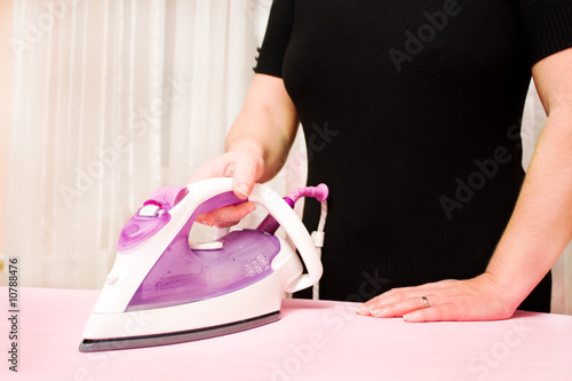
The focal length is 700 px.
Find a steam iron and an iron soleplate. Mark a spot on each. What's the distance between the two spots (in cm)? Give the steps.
Steam iron: pixel (200, 272), depth ≈ 79.0 cm
Iron soleplate: pixel (175, 334), depth ≈ 73.9 cm
Difference in the image plane ≈ 6.3 cm
Depth difference = 79.0 - 73.9 = 5.1 cm
Distance = √(difference in the image plane² + depth difference²) = √(6.3² + 5.1²) = 8.1 cm
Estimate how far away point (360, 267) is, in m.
1.011
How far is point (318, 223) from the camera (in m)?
1.069
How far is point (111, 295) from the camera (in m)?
0.724
